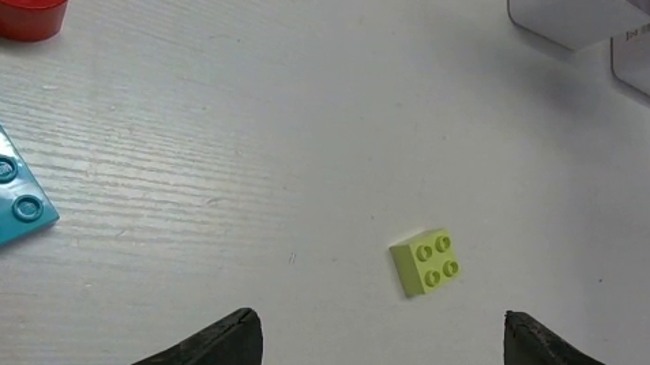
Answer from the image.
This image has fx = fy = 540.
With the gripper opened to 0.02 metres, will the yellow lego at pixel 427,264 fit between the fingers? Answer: No.
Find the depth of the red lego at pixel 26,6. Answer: 0.192 metres.
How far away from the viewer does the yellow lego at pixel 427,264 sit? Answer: 0.318 metres.
